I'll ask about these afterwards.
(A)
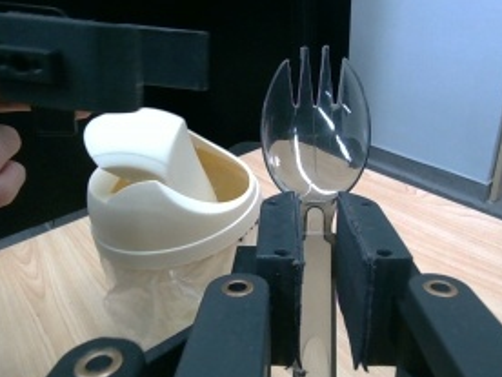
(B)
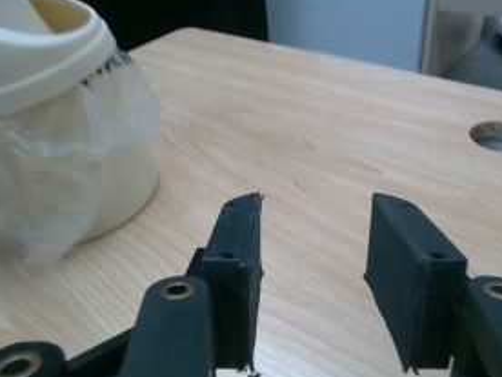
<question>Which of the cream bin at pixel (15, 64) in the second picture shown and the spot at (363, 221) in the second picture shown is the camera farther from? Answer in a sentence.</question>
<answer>Of the two, the cream bin at pixel (15, 64) in the second picture shown and the spot at (363, 221) in the second picture shown, the farther is the spot at (363, 221) in the second picture shown.</answer>
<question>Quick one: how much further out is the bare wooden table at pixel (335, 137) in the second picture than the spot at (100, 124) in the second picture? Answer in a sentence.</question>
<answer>The depth of the bare wooden table at pixel (335, 137) in the second picture exceeds that of the spot at (100, 124) in the second picture by 104 mm.</answer>
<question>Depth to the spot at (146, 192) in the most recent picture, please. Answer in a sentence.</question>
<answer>The spot at (146, 192) in the most recent picture appears at a camera distance of 345 mm.</answer>
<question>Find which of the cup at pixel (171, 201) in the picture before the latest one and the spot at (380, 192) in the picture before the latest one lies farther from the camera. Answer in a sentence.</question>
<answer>In terms of distance to the camera, between the cup at pixel (171, 201) in the picture before the latest one and the spot at (380, 192) in the picture before the latest one the larger belongs to the spot at (380, 192) in the picture before the latest one.</answer>
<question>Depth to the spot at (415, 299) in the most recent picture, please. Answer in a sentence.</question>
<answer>Relative to the camera, the spot at (415, 299) in the most recent picture sits at a depth of 72 mm.</answer>
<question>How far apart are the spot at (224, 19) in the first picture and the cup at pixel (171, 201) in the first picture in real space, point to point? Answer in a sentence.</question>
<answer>From the spot at (224, 19) in the first picture to the cup at pixel (171, 201) in the first picture it is 1448 mm.</answer>
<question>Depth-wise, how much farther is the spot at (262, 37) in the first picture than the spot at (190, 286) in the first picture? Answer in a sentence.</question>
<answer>Depth-wise, the spot at (262, 37) in the first picture exceeds the spot at (190, 286) in the first picture by 1383 mm.</answer>
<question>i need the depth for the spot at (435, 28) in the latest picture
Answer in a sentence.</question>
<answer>Looking through the camera, the spot at (435, 28) in the latest picture is about 1421 mm away.</answer>
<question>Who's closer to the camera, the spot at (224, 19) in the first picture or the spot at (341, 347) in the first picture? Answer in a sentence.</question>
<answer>Between the spot at (224, 19) in the first picture and the spot at (341, 347) in the first picture, the one more in the foreground is the spot at (341, 347) in the first picture.</answer>
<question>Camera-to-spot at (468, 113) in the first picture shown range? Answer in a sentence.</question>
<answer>Measured from the camera, the spot at (468, 113) in the first picture shown is 1471 mm away.</answer>
